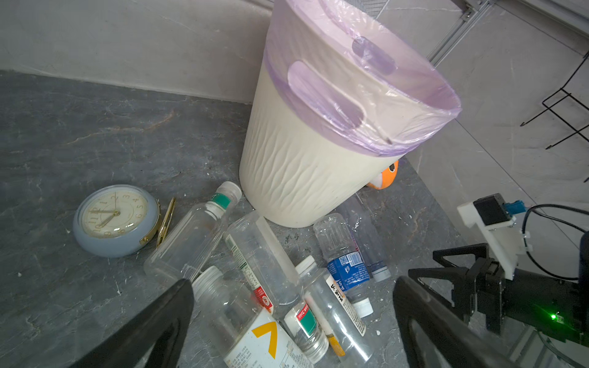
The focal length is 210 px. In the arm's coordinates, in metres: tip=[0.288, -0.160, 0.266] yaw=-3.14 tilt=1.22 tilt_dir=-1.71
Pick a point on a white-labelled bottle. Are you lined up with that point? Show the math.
White-labelled bottle: at (252, 343)
Going straight down, the gripper lands at: (222, 342)
Gap right in the picture: about 0.029 m
Gap up in the picture: about -0.002 m
Picture right, in the arm's axes = (cos(yaw), sin(yaw)) = (cos(-3.14), sin(-3.14)) = (-1.000, -0.002)
Picture up, in the arm's axes = (-sin(yaw), cos(yaw)) = (0.002, -1.000)
Move = gap right * picture right + gap up * picture up = 0.029 * (-1.000, -0.002) + (-0.002) * (0.002, -1.000) = (-0.029, 0.002) m
Goal = tip + move = (0.288, -0.160) + (-0.029, 0.002) = (0.259, -0.158) m
Distance to move = sqrt((-0.029)^2 + 0.002^2) = 0.029 m
Lined up (within 0.02 m)? 0.029 >= 0.02, so no
